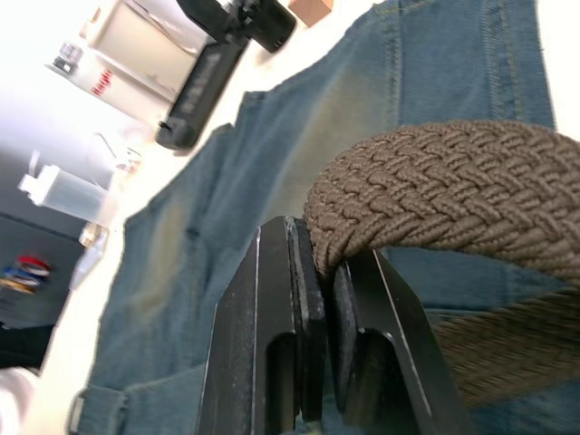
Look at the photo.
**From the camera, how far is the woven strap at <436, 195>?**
60 mm

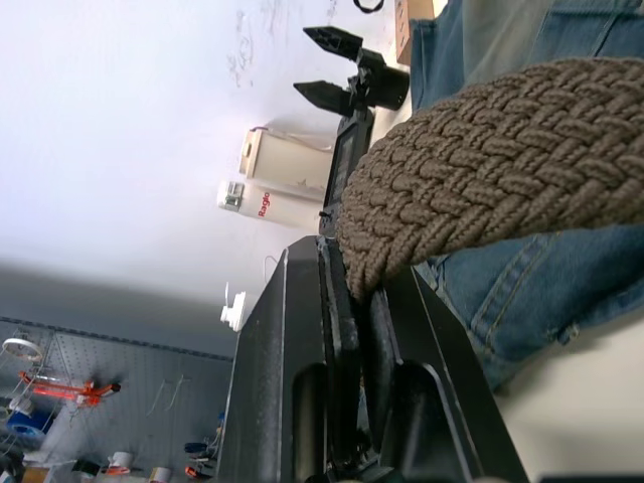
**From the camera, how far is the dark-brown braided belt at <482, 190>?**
62 mm

